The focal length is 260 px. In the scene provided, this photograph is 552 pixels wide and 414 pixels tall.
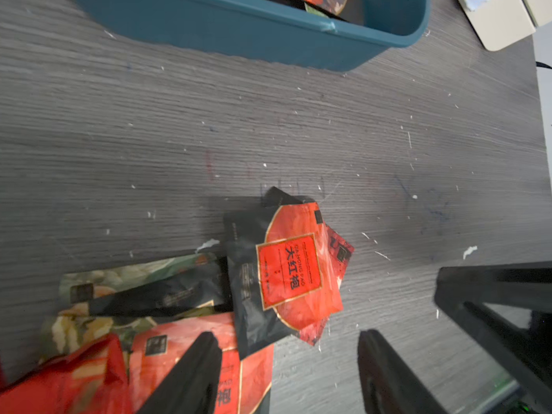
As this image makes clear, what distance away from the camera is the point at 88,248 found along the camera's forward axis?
0.139m

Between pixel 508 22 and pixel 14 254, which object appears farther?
pixel 508 22

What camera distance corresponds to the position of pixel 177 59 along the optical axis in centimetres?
16.7

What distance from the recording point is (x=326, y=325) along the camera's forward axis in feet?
0.675

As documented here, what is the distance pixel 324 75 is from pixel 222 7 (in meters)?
0.121

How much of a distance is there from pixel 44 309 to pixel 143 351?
0.051 m

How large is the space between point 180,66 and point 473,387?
1.340ft

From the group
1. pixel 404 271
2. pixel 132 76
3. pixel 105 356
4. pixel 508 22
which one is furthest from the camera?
pixel 508 22

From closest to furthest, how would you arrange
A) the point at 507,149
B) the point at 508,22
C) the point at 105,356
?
1. the point at 105,356
2. the point at 508,22
3. the point at 507,149

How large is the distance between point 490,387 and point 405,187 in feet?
0.821

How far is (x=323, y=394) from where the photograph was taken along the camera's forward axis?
200mm

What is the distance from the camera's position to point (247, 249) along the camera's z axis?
6.29 inches

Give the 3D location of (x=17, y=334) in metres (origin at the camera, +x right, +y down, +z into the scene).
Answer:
(-0.119, 0.055, 0.125)

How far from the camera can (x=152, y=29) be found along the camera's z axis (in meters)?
0.144

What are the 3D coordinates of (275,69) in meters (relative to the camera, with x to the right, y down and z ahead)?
(0.000, -0.099, 0.201)

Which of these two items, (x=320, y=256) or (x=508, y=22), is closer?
(x=320, y=256)

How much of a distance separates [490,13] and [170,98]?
420mm

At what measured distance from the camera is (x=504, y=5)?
0.318 m

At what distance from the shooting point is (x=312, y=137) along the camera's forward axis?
213mm

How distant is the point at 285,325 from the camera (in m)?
0.169

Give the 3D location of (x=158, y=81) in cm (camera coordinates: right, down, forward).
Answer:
(-7.1, -7.2, 16.1)

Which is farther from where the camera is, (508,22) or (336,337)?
(508,22)

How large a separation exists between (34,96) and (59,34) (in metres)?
0.035
